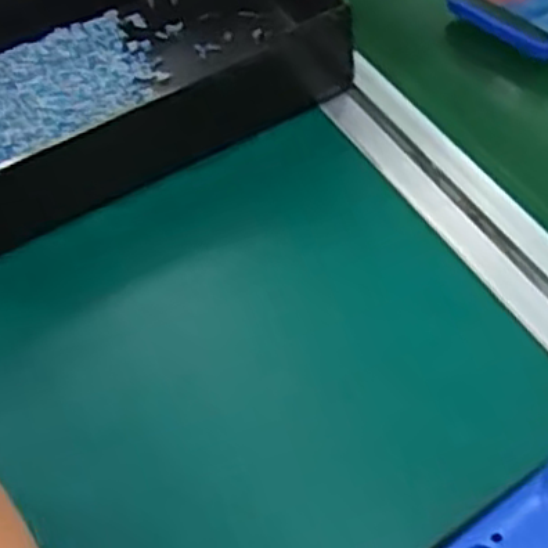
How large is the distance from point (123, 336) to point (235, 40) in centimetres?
20.9

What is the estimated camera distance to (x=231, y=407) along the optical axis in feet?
1.46

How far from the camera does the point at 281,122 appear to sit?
0.53 metres

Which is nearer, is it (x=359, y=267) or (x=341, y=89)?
(x=359, y=267)

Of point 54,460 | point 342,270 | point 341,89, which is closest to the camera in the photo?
point 54,460

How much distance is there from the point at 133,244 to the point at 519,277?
19.0cm

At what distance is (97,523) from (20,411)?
60 millimetres

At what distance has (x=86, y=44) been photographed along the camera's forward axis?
0.58 m

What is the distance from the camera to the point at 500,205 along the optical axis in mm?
493

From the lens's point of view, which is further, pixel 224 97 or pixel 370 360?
pixel 224 97

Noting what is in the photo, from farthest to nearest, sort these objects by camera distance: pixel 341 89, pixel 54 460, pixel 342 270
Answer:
1. pixel 341 89
2. pixel 342 270
3. pixel 54 460

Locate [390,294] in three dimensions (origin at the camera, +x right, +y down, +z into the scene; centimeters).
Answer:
(5.6, 0.9, 46.4)

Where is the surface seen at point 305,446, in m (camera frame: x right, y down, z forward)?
(0.014, 0.077, 0.441)

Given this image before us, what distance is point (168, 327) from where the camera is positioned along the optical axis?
1.493ft

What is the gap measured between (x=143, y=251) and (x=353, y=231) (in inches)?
4.12

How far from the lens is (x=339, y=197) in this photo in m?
0.49

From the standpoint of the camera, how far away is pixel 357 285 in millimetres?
466

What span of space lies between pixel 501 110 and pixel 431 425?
21.5cm

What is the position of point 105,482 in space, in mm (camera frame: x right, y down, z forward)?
(-74, 91, 429)

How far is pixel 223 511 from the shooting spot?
0.43m

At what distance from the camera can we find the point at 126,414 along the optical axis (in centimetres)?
43.7

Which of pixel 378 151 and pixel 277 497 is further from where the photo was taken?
pixel 378 151

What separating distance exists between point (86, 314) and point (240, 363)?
75 mm
